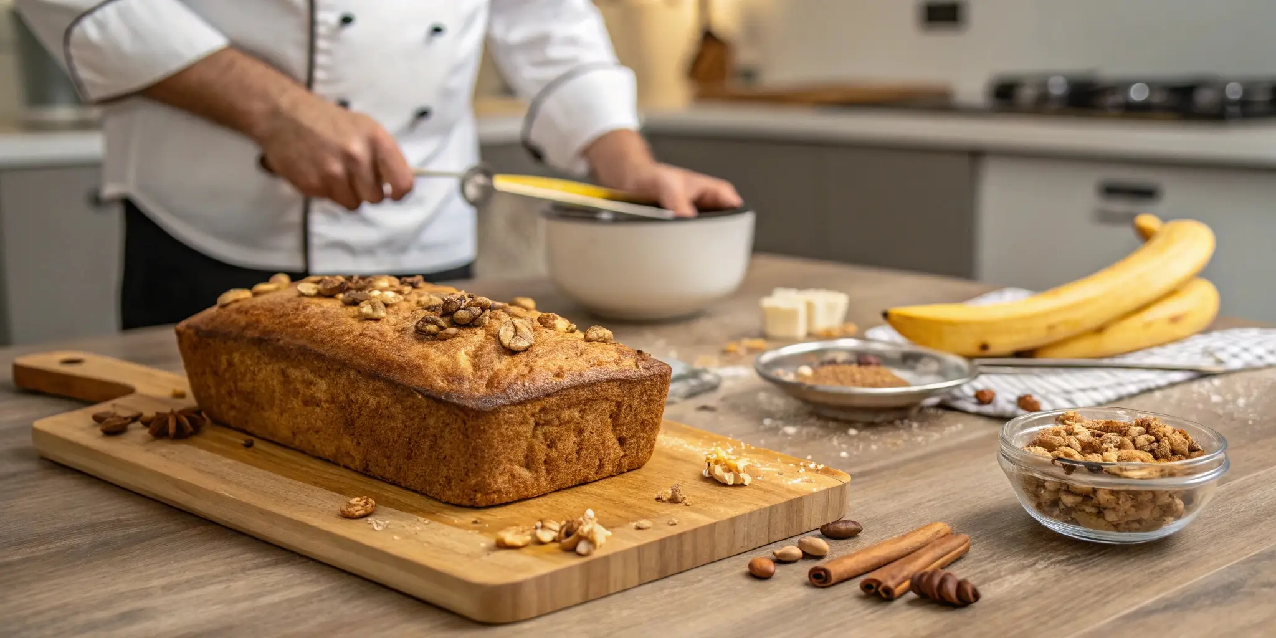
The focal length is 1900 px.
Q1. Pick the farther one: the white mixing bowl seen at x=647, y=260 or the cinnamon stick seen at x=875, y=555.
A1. The white mixing bowl

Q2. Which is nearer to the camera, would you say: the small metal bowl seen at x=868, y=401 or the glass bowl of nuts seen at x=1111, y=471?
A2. The glass bowl of nuts

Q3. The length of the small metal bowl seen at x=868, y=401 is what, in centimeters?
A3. Around 12.4 cm

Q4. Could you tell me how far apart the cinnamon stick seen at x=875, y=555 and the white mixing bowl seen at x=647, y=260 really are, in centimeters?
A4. Around 46.3 cm

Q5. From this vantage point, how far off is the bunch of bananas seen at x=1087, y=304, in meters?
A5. Around 1.153 m

